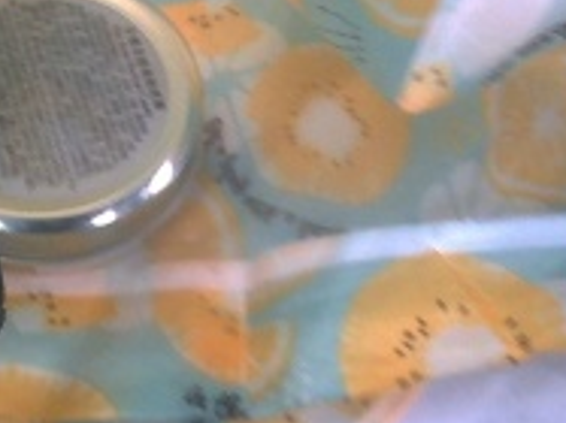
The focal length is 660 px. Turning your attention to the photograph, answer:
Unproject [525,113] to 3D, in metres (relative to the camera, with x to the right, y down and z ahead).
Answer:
(0.068, -0.028, 0.186)

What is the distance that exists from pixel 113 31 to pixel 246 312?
73 millimetres

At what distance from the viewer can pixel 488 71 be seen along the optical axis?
0.622 ft

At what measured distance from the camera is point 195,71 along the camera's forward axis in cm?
15.5

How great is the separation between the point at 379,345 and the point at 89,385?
6.2 centimetres

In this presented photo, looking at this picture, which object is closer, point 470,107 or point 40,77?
point 40,77

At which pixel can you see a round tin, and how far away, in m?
(40, 104), 0.143 m

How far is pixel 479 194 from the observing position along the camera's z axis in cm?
17.2

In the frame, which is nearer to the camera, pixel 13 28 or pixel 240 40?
pixel 13 28

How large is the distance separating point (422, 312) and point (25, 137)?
93mm

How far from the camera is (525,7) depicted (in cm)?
20.0

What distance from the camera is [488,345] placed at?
14.0cm

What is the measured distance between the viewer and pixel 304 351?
139 mm

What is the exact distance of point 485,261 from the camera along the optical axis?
15.2cm

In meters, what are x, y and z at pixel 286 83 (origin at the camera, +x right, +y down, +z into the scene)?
(0.001, -0.034, 0.178)

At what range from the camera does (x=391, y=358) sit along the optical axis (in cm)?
13.6

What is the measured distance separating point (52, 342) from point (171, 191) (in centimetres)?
4.1

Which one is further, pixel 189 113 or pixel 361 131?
pixel 361 131
